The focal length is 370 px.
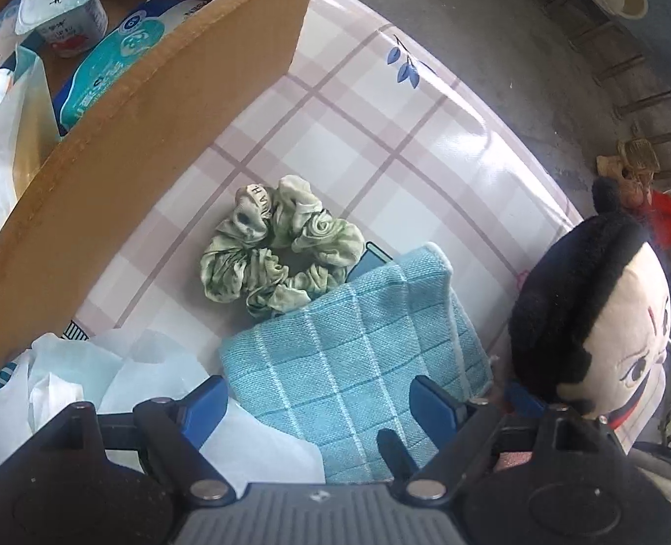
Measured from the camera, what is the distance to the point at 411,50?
0.249m

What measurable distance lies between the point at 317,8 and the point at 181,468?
29.1 centimetres

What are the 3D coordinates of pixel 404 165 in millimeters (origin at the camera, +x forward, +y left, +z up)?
(233, -46, 71)

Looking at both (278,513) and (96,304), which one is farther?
(96,304)

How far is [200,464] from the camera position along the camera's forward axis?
6.3 centimetres

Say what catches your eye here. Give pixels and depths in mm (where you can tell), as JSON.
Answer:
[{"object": "folded teal checked cloth", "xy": [355, 355], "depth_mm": 204}, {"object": "plaid tabletop", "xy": [365, 124], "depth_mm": 228}, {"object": "green scrunchie", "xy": [276, 252], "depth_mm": 202}, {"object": "box", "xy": [128, 158]}]

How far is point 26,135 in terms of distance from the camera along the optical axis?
0.146 metres

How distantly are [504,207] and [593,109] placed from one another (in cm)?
111.8

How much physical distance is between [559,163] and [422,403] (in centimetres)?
100.7

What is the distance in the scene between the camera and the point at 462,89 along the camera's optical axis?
25.5 centimetres

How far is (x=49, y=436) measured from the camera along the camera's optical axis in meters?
0.060

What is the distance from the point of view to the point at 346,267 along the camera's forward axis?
204mm

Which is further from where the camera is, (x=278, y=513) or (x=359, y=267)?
(x=359, y=267)

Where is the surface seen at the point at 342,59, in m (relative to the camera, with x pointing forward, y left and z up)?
(0.228, -0.006, 0.150)

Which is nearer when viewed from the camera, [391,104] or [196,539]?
[196,539]

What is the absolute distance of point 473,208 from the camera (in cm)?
24.7

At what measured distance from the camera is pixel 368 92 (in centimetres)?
23.1

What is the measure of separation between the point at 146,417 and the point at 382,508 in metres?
0.060
